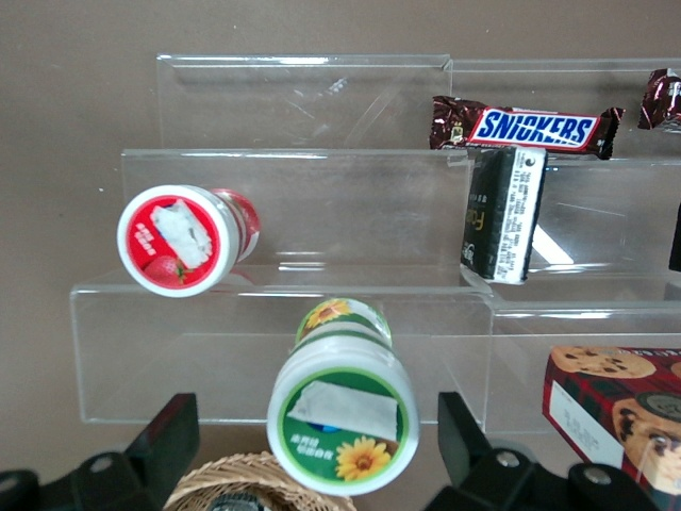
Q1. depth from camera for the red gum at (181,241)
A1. roughly 19.5 centimetres

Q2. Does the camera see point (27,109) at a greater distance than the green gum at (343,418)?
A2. yes

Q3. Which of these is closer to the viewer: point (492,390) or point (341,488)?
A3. point (341,488)

